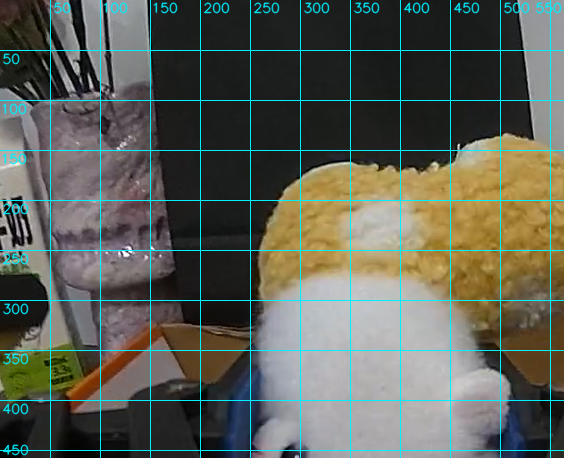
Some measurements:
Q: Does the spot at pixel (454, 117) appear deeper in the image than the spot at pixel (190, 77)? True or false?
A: False
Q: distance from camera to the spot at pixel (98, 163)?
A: About 44.1 cm
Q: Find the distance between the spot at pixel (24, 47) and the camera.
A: About 44.0 cm
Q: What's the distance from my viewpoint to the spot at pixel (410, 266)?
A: About 13.3 cm
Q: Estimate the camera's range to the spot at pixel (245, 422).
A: About 10.5 cm
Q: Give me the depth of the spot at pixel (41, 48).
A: About 43.6 cm
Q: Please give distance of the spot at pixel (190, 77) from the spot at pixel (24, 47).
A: About 14.4 cm
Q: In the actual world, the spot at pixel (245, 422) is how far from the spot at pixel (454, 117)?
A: About 27.7 cm
